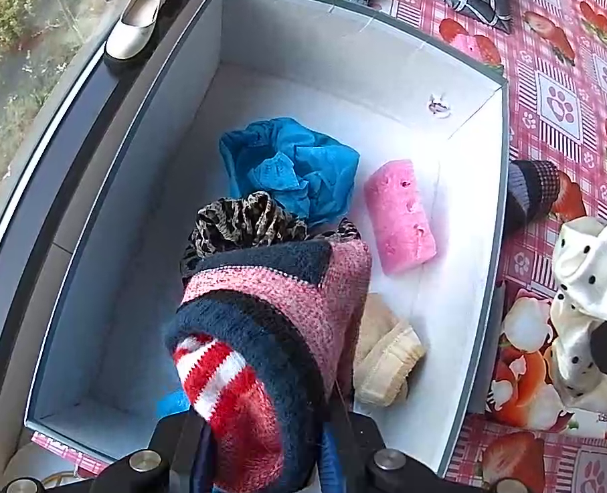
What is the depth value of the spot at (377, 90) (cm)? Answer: Roughly 30 cm
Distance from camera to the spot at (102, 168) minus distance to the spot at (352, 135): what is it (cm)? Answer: Roughly 42 cm
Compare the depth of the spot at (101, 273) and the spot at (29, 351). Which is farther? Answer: The spot at (29, 351)
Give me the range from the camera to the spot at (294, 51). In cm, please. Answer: Roughly 29 cm
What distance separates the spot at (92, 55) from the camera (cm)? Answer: Roughly 69 cm
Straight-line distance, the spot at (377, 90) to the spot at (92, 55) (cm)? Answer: Roughly 67 cm
